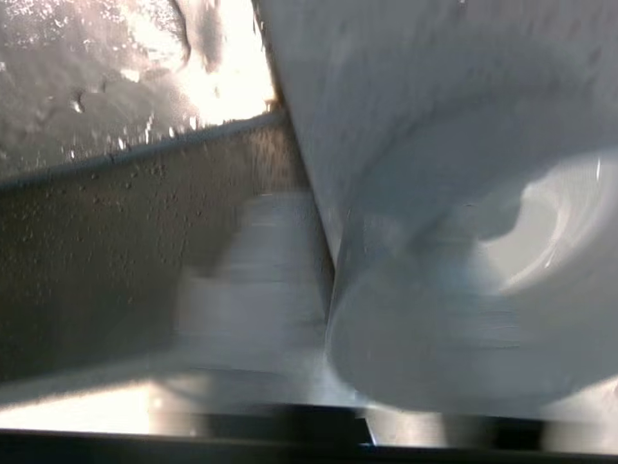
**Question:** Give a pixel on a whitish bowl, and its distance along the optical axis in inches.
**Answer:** (519, 284), 6.6 inches

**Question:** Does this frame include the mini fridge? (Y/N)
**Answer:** N

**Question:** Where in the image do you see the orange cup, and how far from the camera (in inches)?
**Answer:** I can't spot any orange cup.

